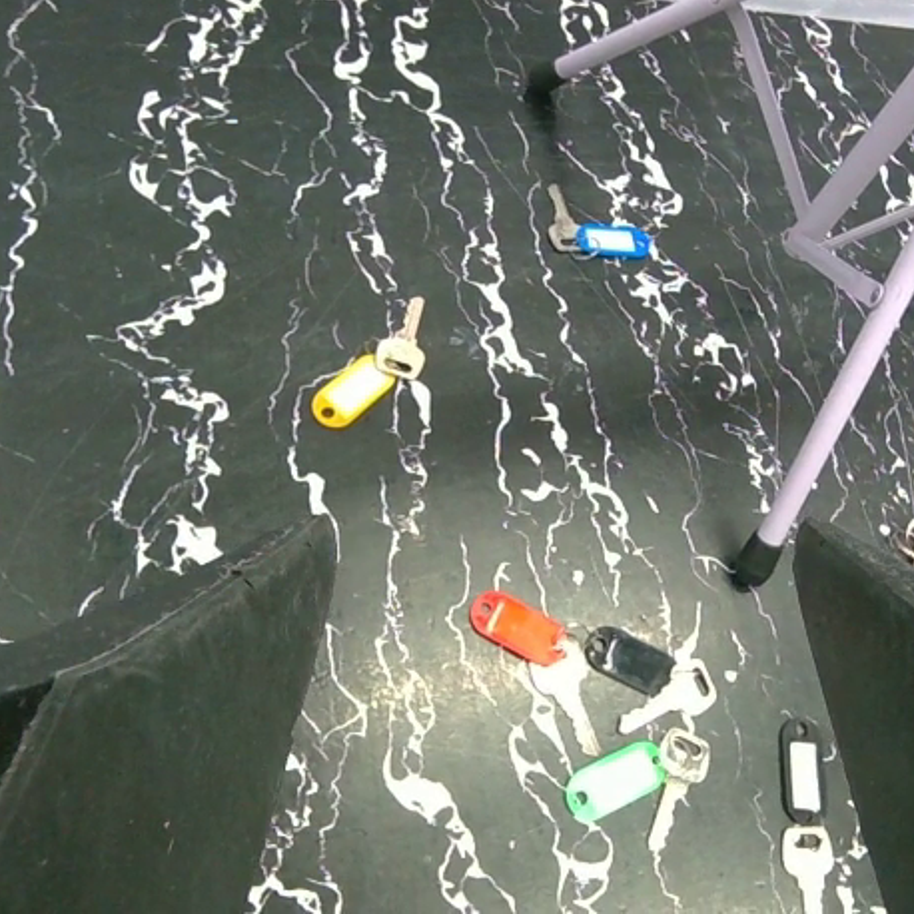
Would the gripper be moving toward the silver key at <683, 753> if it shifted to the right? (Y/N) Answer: Y
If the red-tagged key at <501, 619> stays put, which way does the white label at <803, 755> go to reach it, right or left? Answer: left
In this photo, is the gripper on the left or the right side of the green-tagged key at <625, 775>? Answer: left
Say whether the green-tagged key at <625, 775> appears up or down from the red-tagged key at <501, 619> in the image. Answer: down
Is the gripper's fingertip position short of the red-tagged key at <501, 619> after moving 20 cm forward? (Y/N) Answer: N
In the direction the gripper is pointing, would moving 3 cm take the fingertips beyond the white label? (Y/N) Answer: N
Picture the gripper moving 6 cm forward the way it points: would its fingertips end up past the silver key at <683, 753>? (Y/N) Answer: Y
